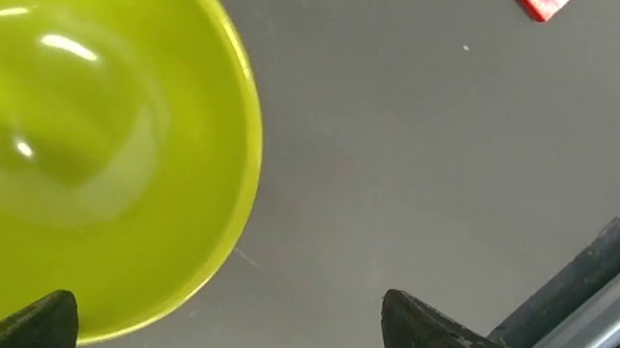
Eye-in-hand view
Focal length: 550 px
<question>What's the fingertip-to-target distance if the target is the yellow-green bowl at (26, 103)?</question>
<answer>92 millimetres</answer>
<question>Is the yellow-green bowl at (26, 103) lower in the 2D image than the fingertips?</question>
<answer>no</answer>
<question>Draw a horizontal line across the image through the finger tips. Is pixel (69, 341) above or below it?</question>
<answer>below</answer>
